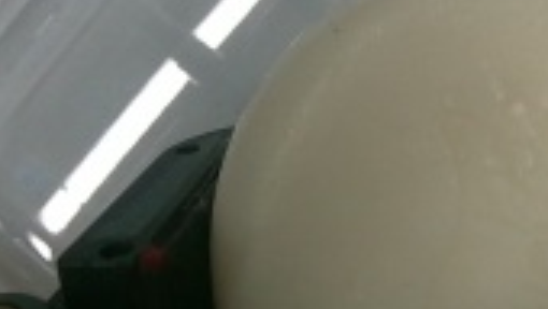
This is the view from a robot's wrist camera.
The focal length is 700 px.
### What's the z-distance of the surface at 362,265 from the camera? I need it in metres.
0.070 metres

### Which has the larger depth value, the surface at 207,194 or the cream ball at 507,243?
the surface at 207,194

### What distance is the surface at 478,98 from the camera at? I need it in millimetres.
66 millimetres

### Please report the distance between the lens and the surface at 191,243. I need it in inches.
3.1 inches

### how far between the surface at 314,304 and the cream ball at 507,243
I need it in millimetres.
21 millimetres

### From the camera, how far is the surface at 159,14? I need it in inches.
6.4 inches

